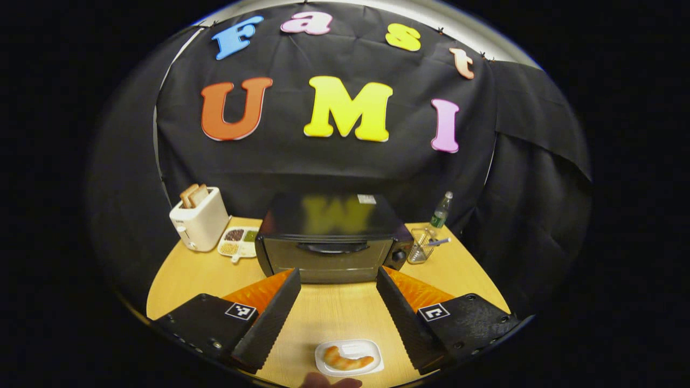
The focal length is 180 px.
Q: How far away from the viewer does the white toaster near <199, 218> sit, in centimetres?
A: 34 cm
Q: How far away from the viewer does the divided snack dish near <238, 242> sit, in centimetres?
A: 47 cm
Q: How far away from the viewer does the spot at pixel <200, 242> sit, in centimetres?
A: 34 cm
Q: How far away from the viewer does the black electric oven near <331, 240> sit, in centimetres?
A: 31 cm
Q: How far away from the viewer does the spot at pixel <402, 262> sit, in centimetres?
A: 36 cm
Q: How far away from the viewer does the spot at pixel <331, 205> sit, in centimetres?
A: 43 cm
